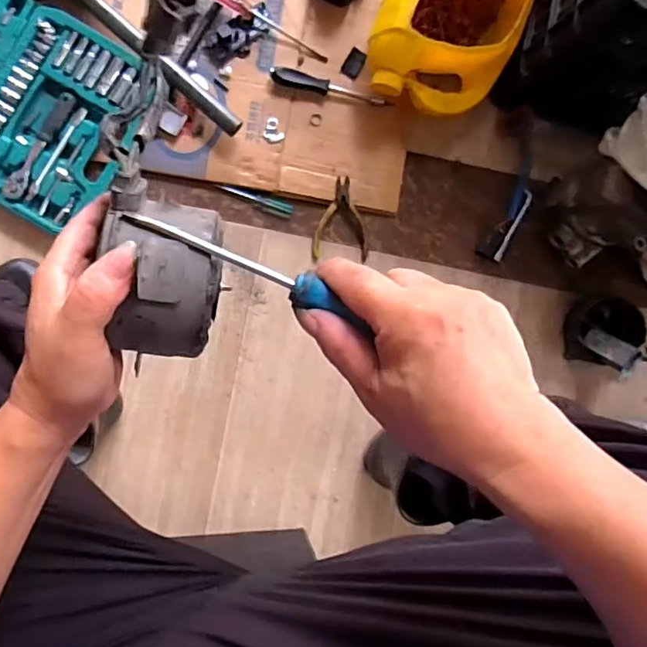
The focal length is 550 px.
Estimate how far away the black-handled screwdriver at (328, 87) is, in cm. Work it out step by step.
Opposite edges: (269, 77), (389, 103)
Physical size across the line of sight ~ 16.5 cm
Size in the image = sqrt((389 - 269)**2 + (103 - 77)**2) = 123 px
Distance = focal length * physical size / size in the image = 550 * 16.5 / 123 = 73.8 cm
